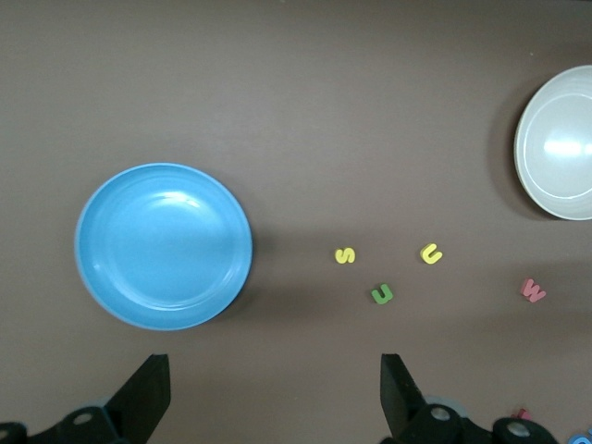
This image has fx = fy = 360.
Along the camera's viewing axis, the blue plate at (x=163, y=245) is 43.1 cm out.
In the wrist camera frame, the gripper points at the blue plate by going up.
Laterally, the blue plate lies away from the gripper tips by 15.4 cm left.
